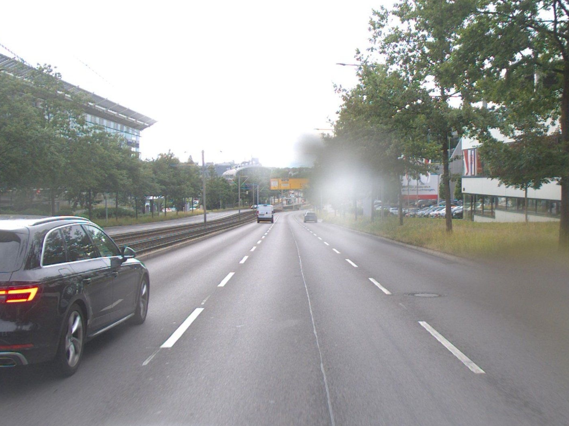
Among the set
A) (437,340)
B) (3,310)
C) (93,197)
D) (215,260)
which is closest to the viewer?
(3,310)

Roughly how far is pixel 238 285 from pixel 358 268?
4667mm

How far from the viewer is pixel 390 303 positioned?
35.8 ft

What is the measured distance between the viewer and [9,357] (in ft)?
15.0

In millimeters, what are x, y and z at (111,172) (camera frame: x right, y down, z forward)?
(-19545, -4325, 74838)

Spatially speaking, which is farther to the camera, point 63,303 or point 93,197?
point 93,197

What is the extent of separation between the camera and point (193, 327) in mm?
8637

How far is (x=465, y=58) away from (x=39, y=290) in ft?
39.5

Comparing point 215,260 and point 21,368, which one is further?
point 215,260

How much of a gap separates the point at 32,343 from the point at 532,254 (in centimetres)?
1321

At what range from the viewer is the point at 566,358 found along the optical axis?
6.69 meters

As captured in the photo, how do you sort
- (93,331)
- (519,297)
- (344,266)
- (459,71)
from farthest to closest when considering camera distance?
(344,266) > (459,71) > (519,297) > (93,331)

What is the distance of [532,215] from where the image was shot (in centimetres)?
4557

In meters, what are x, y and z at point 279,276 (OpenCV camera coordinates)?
(-0.12, 1.42, 15.35)

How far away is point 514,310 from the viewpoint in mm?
9918

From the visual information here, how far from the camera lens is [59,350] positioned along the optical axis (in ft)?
18.8

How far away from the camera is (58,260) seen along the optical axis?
613cm

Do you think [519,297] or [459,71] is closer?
[519,297]

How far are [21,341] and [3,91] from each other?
166 ft

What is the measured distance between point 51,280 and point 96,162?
7255 centimetres

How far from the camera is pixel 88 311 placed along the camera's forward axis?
20.8ft

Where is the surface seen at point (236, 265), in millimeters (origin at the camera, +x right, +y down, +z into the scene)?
(-1355, 1413, 18565)

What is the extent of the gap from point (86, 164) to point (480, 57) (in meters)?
52.4
